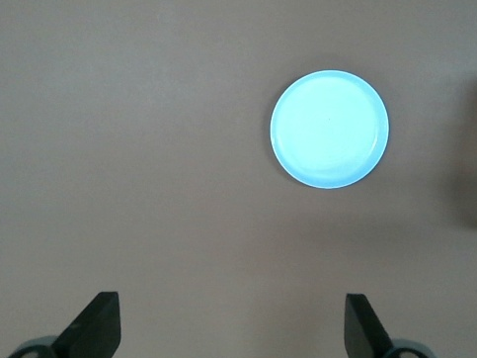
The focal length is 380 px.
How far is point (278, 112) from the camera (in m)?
0.61
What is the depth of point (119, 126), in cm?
64.0
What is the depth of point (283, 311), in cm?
67.1
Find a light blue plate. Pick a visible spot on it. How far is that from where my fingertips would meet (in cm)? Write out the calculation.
Where the fingertips would meet: pixel (231, 315), depth ~ 16.4 cm
Light blue plate: pixel (330, 121), depth ~ 61.7 cm
Ahead = object depth - fingertip depth = 61.7 - 16.4 = 45.3 cm
Right of the fingertips ~ 13.0 cm
Down from the fingertips ~ -14.1 cm
Distance = sqrt(ahead**2 + right**2 + down**2) = sqrt(45.3**2 + 13.0**2 + (-14.1)**2) = 49.2 cm
